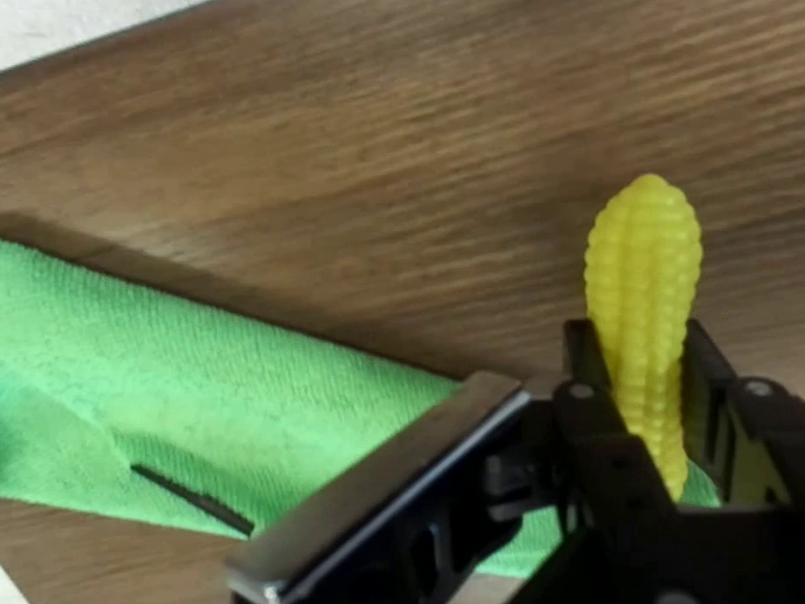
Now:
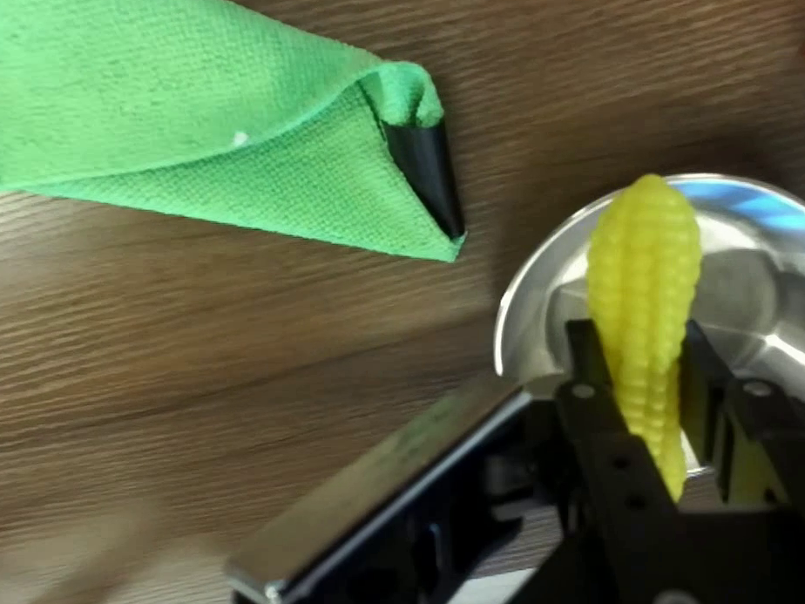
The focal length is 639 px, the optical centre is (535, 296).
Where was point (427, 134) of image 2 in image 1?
hidden
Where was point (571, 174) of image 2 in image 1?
out of view
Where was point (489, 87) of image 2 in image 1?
hidden
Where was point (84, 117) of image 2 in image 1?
hidden
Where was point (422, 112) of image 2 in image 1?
hidden
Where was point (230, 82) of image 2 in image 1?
hidden
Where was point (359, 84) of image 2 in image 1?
hidden
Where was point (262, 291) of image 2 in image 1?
out of view
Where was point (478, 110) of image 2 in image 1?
hidden
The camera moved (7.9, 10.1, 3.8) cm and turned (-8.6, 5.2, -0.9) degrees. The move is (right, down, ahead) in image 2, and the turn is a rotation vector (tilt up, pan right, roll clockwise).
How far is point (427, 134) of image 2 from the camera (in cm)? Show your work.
Same point in image 1: hidden, so can't triangulate
Estimated depth ≈ 19.9 cm
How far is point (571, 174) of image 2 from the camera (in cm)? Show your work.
Same point in image 1: out of view, so can't triangulate
Estimated depth ≈ 23.0 cm
